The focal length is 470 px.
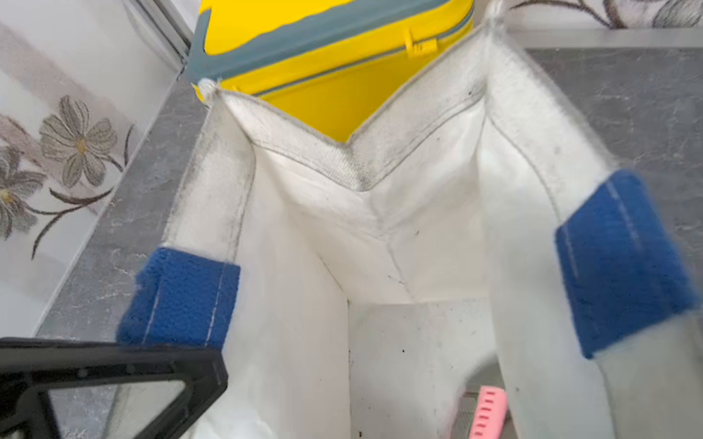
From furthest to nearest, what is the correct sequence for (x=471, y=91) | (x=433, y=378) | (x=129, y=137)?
(x=129, y=137), (x=433, y=378), (x=471, y=91)

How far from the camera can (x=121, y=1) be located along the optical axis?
23.32 inches

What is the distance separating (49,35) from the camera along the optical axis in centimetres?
52.1

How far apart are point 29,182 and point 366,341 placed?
451mm

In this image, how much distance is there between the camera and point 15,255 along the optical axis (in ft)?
1.73

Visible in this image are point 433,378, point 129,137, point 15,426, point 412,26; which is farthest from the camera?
point 129,137

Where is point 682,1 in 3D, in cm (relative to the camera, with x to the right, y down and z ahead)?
(26.5, -16.6, 43.3)

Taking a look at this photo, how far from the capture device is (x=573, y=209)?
0.16 meters

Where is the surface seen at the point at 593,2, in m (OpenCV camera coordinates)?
(0.208, -0.177, 0.456)

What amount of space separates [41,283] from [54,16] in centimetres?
30.5

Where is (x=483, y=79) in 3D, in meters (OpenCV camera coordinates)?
(0.046, -0.047, 0.182)

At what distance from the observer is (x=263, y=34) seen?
34.4cm

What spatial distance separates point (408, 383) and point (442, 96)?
0.23 m

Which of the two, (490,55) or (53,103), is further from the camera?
(53,103)

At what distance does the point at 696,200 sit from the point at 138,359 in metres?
0.37

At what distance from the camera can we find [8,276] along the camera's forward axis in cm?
52.3

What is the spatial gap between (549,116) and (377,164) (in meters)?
0.06

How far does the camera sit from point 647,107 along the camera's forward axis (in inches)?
15.68

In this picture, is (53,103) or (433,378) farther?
(53,103)

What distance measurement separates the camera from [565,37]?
46.1cm

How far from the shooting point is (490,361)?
0.34m

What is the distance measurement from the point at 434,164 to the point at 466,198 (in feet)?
0.12

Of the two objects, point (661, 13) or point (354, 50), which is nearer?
point (354, 50)
